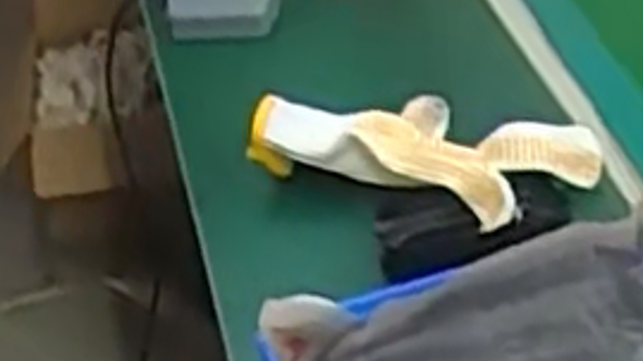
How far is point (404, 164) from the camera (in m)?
0.845
